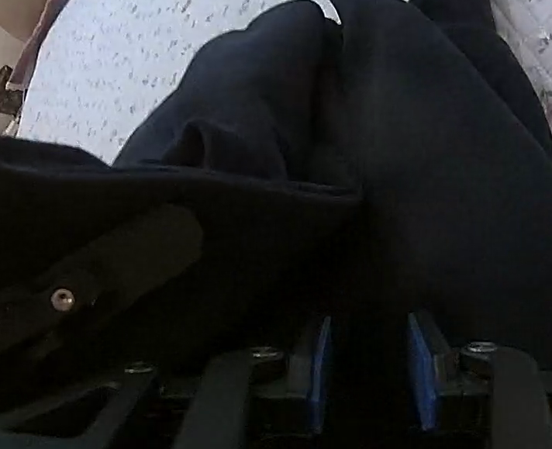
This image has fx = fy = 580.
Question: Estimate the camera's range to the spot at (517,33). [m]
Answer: Approx. 0.261 meters.

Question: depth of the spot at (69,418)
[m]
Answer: Approx. 0.080 meters.

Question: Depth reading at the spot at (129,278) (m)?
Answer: Approx. 0.131 meters.

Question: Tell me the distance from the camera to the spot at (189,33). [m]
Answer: Approx. 0.607 meters.

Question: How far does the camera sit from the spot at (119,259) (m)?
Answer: Approx. 0.131 meters.

